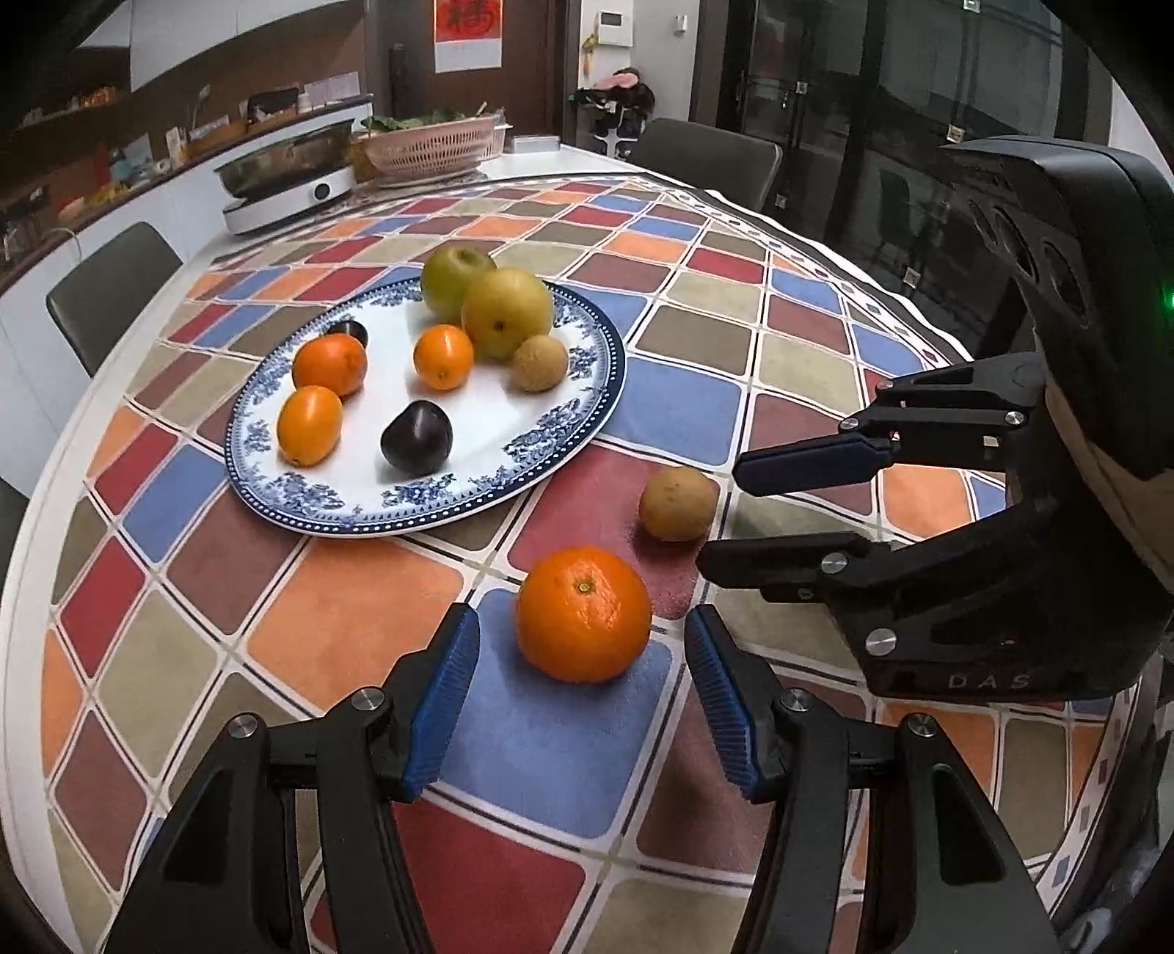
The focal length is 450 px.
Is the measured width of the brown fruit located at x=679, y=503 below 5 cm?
yes
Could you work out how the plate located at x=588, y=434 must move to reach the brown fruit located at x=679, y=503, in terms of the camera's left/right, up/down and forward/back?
3.1 cm right, 2.7 cm down and 2.7 cm back
